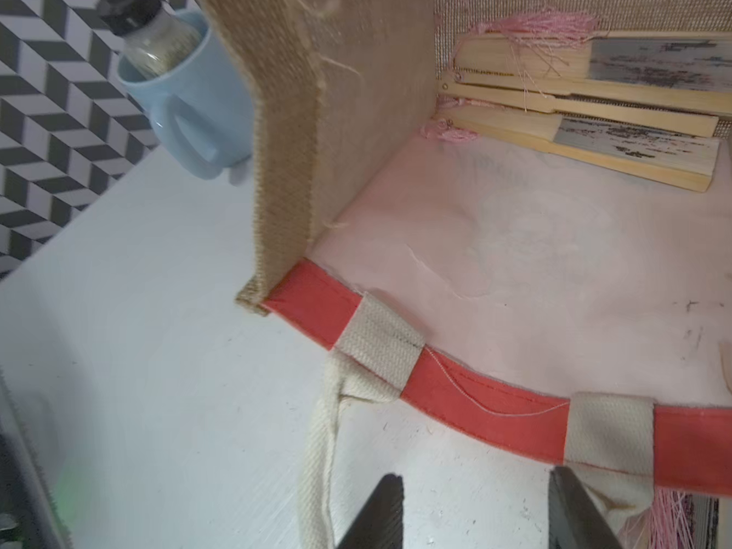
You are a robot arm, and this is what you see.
How far away does the point at (86, 466) sit from the point where this was shot?
~12 inches.

Which one is less deep in the scene, the point at (135, 548) or the point at (726, 62)?
The point at (726, 62).

how about the point at (68, 394), is it farther than 30 inches from the camera
Return a boolean.
False

Estimate the camera's range to the point at (616, 72).
~8 inches.

